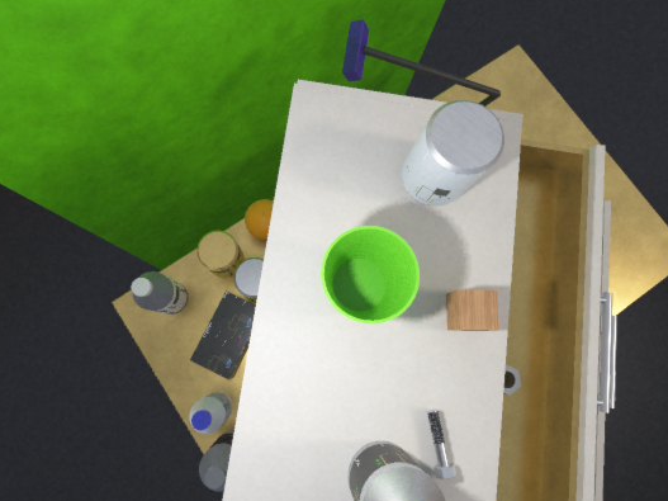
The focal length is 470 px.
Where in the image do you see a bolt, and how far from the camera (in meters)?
[440, 448], 0.472 meters

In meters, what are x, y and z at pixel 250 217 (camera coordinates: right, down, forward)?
(-0.161, -0.063, 0.888)

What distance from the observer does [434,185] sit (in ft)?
1.567

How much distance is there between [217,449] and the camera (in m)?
0.742

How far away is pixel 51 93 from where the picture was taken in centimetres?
67.5

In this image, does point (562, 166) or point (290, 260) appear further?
point (562, 166)

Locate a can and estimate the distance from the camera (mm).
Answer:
(453,152), 433 mm

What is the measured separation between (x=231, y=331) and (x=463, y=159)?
558 millimetres

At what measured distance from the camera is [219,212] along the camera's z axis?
1558 millimetres

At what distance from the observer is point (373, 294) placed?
508mm

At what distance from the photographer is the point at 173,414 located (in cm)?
162.6

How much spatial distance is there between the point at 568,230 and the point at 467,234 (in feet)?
0.514

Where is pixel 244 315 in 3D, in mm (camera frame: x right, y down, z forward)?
(-165, 119, 846)

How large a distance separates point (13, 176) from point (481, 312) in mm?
783

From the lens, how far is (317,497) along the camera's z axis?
468 mm

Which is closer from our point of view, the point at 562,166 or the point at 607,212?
the point at 562,166

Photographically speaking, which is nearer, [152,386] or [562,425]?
[562,425]

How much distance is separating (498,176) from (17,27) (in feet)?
1.990

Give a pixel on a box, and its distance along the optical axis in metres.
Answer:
(226, 336), 0.836 metres

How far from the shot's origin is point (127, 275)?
1707mm
